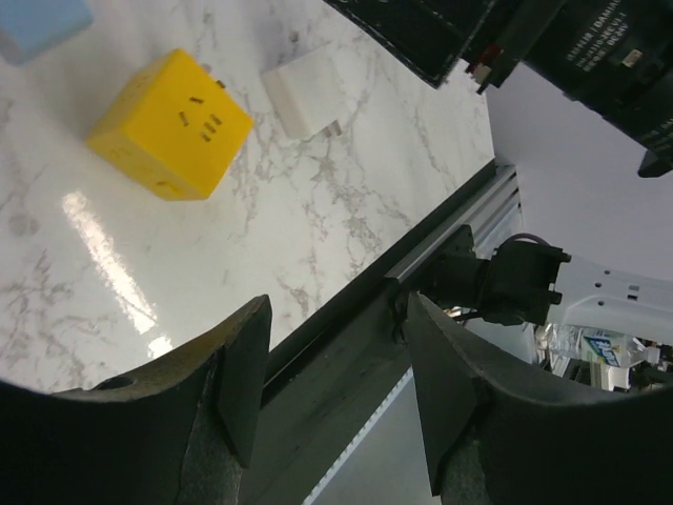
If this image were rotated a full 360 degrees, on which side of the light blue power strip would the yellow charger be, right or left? right
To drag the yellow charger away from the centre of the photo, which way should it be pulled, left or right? left
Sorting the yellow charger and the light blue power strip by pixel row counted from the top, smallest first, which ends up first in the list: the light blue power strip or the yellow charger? the light blue power strip
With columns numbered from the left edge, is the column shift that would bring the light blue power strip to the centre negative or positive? positive
